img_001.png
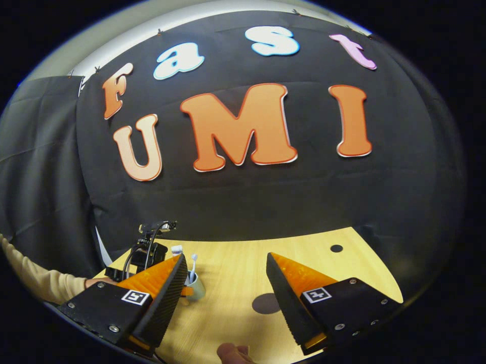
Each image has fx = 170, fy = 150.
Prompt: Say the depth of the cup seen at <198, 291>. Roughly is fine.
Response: Around 32 centimetres

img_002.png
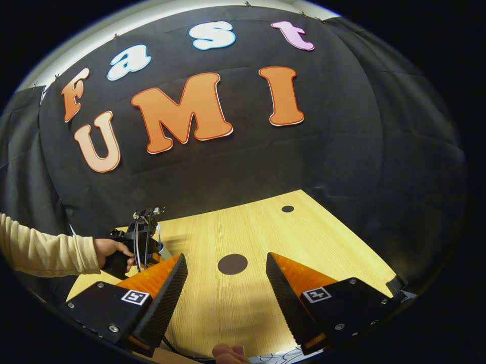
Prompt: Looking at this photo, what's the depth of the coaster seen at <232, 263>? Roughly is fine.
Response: Around 38 centimetres

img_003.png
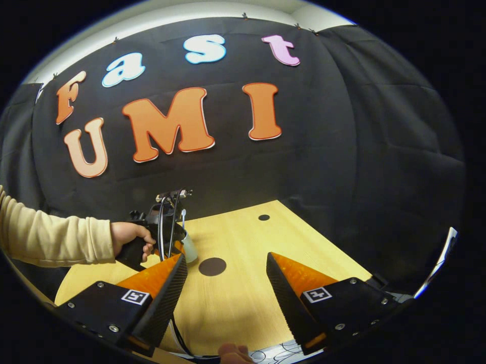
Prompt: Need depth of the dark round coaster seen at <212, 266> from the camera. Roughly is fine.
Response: Around 40 centimetres

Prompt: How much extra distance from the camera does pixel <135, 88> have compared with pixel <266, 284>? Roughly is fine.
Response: Around 17 centimetres

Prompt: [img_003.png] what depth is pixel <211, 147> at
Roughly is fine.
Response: Around 66 centimetres

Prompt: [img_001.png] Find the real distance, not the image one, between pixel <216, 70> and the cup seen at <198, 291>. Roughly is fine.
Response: Around 81 centimetres

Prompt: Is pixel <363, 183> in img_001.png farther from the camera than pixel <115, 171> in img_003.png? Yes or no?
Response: No

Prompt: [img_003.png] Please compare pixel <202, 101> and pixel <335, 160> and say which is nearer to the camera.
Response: Pixel <202, 101>

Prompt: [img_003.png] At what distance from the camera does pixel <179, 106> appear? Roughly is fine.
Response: Around 57 centimetres

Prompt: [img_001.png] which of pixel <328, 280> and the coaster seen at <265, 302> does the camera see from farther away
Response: The coaster seen at <265, 302>

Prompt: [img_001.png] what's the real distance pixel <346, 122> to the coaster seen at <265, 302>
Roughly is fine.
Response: Around 67 centimetres

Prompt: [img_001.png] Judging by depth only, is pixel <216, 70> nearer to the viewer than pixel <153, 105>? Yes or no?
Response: Yes

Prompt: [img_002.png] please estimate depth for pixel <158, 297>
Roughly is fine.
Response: Around 7 centimetres

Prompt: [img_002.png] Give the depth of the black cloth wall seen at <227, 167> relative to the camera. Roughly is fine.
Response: Around 66 centimetres

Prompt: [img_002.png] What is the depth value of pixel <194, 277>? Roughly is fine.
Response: Around 35 centimetres

